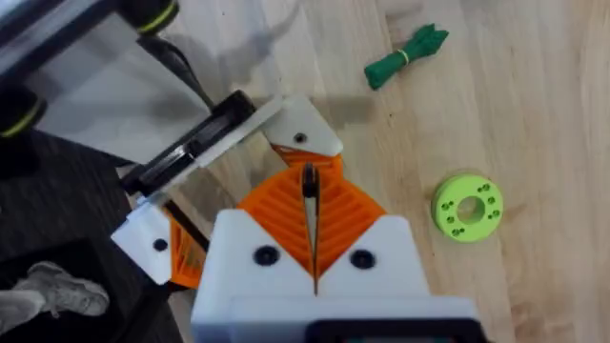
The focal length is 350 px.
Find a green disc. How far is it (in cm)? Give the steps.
Position in the image: (467, 224)
Edges: (432, 208), (502, 208)
Size in pixels = 502 − 432 = 70 px
True size ≈ 9.1 cm
Depth = focal length × true size / size in pixels = 350 × 9.1 / 70 = 45.5 cm
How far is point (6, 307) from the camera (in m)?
1.13
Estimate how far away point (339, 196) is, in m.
0.17
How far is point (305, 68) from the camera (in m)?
0.41
